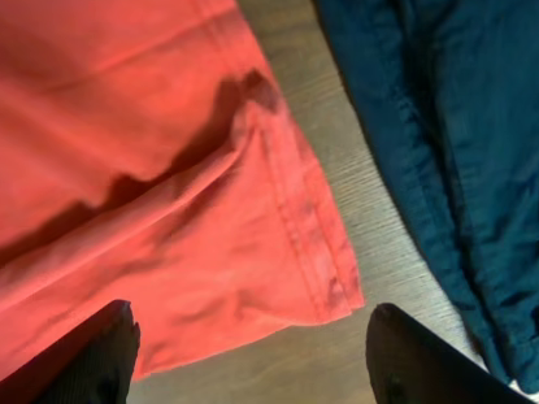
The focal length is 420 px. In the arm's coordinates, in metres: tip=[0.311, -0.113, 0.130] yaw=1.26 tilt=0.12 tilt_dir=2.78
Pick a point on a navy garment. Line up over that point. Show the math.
Navy garment: at (498, 34)
Where the gripper would land: (250, 156)
Error right in the picture ≈ 0.113 m
Error up in the picture ≈ 0.063 m
Picture right, in the arm's axes = (cos(yaw), sin(yaw)) = (cos(1.26), sin(1.26)) = (0.306, 0.952)
Picture up, in the arm's axes = (-sin(yaw), cos(yaw)) = (-0.952, 0.306)
Move = error right × picture right + error up × picture up = 0.113 × (0.306, 0.952) + 0.063 × (-0.952, 0.306) = (-0.025, 0.127) m
Goal = tip + move = (0.311, -0.113) + (-0.025, 0.127) = (0.286, 0.014) m
Distance to move = √((-0.025)² + 0.127²) = 0.129 m
Lined up already (within 0.02 m)? 0.129 ≥ 0.02, so no
